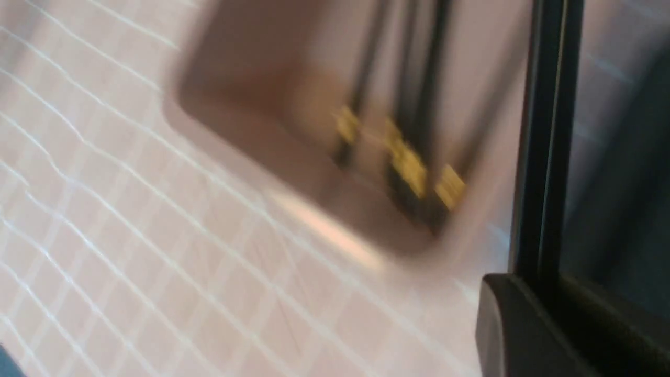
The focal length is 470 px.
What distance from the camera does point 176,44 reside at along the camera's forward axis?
40.9cm

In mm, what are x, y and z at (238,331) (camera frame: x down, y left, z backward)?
(98, 68, -335)

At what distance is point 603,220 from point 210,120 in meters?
0.241

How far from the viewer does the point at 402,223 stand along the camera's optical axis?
29.4 cm

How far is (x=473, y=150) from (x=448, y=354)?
12.2 centimetres

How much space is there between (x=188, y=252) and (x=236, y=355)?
88 mm

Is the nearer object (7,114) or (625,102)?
(625,102)

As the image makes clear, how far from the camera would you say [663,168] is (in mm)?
236

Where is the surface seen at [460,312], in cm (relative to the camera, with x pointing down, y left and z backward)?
(7.0, -7.4, -27.9)

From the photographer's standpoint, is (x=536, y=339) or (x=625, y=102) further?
(x=625, y=102)

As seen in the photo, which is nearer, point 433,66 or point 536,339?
point 536,339

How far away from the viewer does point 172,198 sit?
0.382m

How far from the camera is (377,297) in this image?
30.2cm

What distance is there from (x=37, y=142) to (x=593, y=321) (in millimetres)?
510

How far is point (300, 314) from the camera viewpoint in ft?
1.047

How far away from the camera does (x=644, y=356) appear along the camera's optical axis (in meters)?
0.072

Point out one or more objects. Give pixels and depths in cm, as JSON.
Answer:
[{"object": "gripped chopsticks", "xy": [544, 130], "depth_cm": 10.1}]

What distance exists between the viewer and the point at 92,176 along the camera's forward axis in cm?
42.5
